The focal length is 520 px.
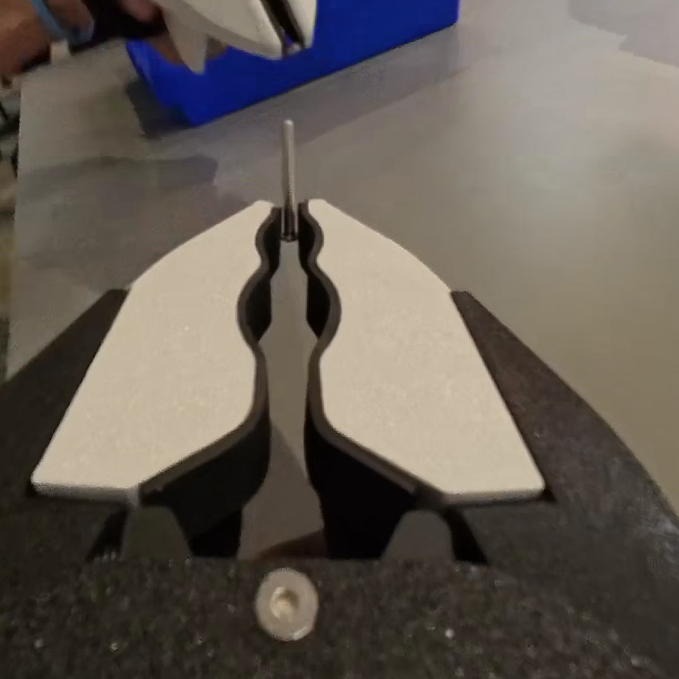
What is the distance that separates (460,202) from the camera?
0.28 metres

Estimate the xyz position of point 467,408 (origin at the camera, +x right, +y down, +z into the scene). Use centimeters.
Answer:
(1.7, 0.8, 7.8)

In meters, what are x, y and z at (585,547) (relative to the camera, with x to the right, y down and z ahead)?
(0.027, 0.022, 0.066)

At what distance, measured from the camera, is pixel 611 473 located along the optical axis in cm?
7.3

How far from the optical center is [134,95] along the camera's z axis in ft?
1.56

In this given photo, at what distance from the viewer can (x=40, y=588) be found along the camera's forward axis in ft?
0.17

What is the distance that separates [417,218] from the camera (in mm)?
280

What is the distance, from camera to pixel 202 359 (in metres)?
0.08

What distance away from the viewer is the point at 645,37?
36.6 cm

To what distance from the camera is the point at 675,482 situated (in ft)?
0.59

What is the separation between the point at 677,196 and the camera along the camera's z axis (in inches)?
10.17
